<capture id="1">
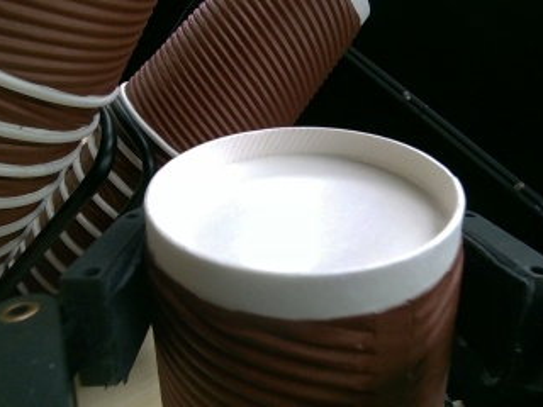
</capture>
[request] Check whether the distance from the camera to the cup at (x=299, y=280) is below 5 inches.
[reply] yes
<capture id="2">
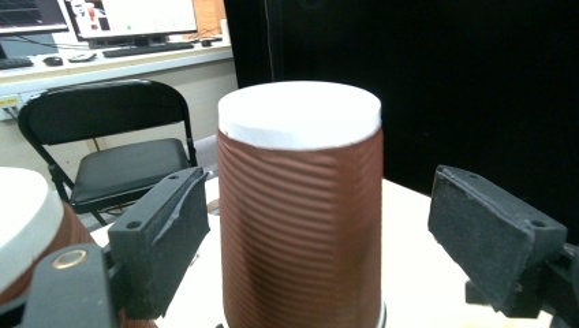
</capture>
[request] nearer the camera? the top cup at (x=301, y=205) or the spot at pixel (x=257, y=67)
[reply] top cup at (x=301, y=205)
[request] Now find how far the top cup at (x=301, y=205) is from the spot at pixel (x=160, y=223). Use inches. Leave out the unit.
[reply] 1.9
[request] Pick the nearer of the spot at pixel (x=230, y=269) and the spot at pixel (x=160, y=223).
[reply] spot at pixel (x=160, y=223)
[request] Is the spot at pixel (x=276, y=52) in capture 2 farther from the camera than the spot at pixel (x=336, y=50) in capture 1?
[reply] yes
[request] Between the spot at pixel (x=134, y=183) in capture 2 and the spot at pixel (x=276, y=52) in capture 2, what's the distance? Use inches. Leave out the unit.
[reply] 35.3
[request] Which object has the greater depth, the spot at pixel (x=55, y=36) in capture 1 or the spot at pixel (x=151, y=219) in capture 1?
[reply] spot at pixel (x=55, y=36) in capture 1
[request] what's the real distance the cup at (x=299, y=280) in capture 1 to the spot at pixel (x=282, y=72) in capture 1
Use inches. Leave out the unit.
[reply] 5.5
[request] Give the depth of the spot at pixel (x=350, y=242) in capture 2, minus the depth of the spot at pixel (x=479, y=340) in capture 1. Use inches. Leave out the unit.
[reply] 1.3
